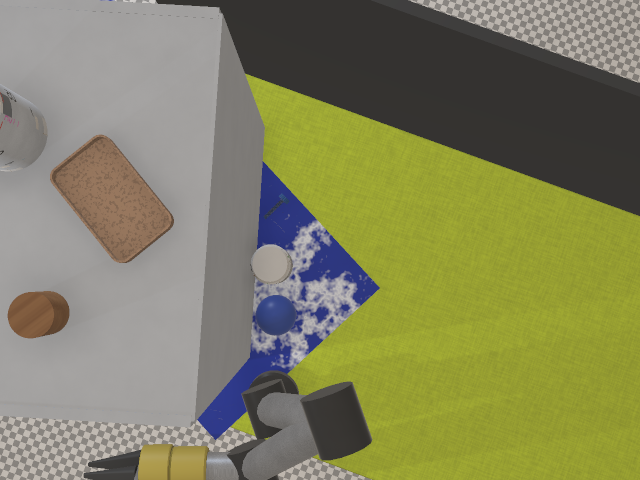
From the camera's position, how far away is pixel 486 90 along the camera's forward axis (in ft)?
4.396

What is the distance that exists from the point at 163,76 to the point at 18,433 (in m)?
1.539

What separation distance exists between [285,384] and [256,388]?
0.095 m

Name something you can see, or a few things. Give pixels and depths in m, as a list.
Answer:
- cylinder (38, 314): 0.637 m
- jar (271, 264): 1.099 m

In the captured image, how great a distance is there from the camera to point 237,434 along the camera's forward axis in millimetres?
1909

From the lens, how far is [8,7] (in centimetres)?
69.1

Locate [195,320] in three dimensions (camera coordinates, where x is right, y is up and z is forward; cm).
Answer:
(-11.8, -7.6, 67.7)

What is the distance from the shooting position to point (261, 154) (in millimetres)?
1190

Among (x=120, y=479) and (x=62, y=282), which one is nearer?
(x=62, y=282)

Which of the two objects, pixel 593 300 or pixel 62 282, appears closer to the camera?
pixel 62 282

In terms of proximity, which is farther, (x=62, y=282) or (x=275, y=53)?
(x=275, y=53)

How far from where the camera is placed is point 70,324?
67.6 centimetres

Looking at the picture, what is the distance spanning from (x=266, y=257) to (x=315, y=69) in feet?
2.168

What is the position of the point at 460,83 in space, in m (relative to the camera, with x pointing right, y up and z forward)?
(0.265, 0.296, 1.354)

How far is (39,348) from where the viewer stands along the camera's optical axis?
26.59 inches

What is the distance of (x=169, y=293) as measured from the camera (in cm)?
67.8

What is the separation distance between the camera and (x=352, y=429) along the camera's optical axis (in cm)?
80.5

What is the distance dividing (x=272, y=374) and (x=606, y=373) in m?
0.560
